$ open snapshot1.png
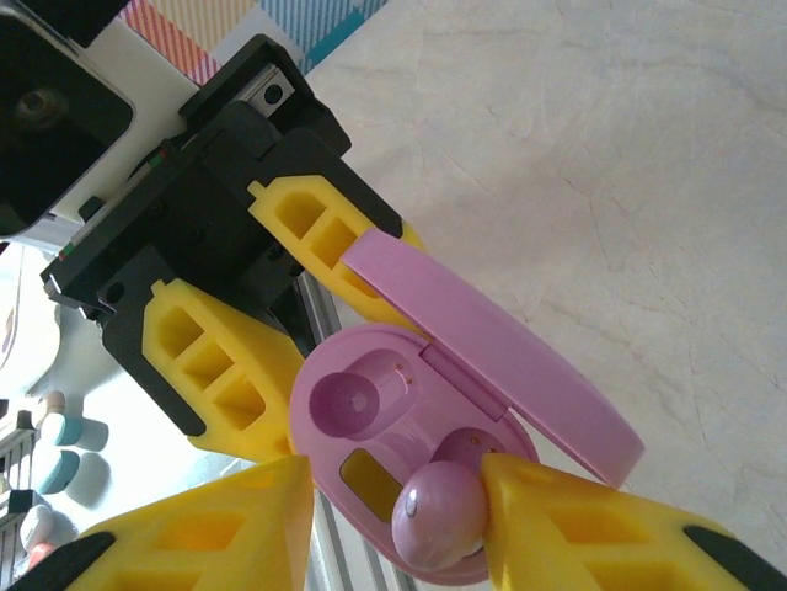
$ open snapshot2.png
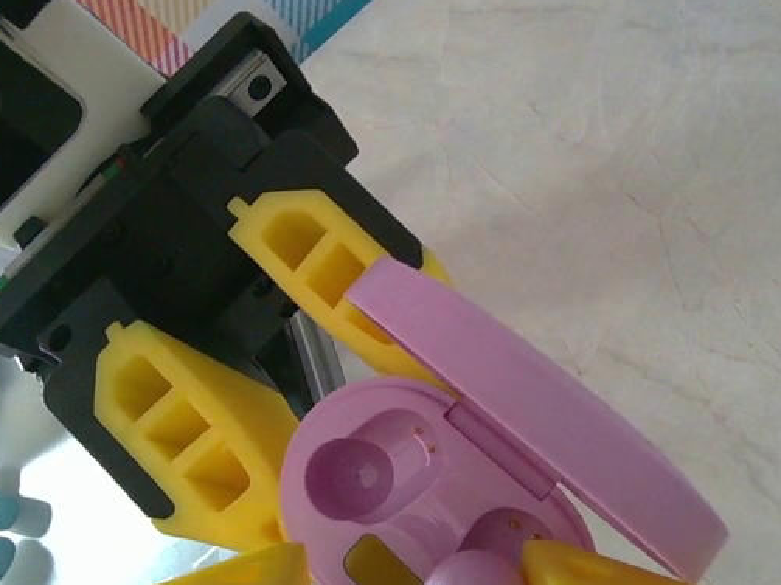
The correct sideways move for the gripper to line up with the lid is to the right.
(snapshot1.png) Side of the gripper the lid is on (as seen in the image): right
